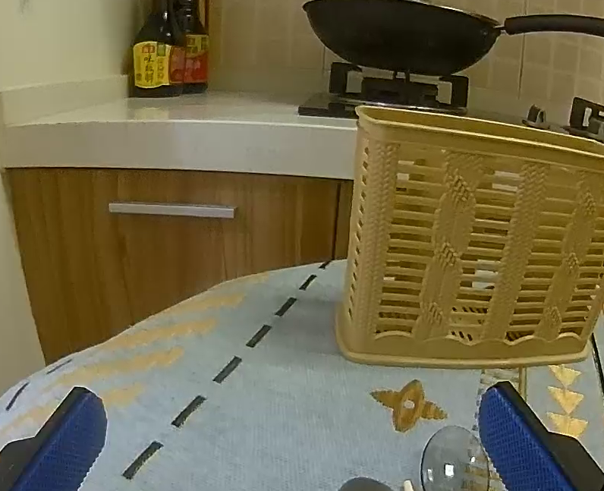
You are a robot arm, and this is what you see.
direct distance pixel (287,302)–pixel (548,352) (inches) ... 7.7
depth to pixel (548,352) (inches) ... 11.2
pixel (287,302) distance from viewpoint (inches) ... 13.7
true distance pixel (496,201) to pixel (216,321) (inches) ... 7.8
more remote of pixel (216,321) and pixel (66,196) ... pixel (66,196)
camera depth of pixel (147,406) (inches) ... 9.2
